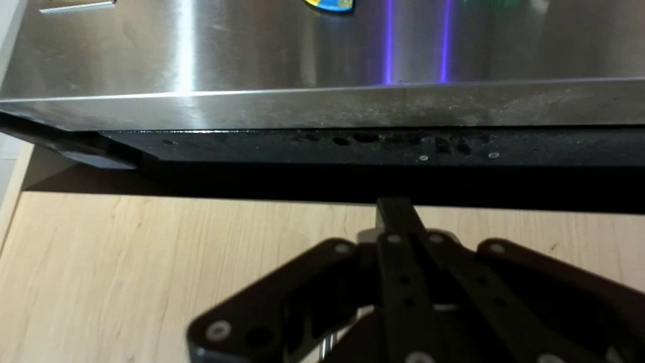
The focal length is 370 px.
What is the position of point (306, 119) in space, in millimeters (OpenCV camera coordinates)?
(-15, -50, 292)

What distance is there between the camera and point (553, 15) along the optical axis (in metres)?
0.222

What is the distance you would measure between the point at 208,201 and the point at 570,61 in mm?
297

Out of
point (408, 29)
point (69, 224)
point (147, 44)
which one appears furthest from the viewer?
point (69, 224)

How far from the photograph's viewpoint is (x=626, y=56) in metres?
0.210

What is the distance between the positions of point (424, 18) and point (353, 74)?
2.27 inches

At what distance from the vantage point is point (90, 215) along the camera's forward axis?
370mm

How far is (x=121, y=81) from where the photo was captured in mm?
284

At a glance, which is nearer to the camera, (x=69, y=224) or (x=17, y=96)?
(x=17, y=96)

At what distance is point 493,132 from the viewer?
0.292 meters

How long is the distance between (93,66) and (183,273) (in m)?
0.186

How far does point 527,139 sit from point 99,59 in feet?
1.145

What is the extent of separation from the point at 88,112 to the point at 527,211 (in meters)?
0.361

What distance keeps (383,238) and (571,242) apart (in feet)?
0.674

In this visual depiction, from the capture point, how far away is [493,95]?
0.236 m

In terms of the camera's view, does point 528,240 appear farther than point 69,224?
No

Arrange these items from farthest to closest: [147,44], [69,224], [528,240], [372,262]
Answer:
[69,224] → [147,44] → [528,240] → [372,262]

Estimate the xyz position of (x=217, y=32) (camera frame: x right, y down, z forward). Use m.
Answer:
(-0.080, -0.111, 0.275)

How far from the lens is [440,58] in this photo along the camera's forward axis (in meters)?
0.232

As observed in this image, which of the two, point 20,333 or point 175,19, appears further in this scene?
point 20,333

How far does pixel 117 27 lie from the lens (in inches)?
11.80

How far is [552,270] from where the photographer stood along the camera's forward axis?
0.354 feet

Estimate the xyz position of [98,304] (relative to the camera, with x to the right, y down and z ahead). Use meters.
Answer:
(-0.208, 0.112, 0.338)
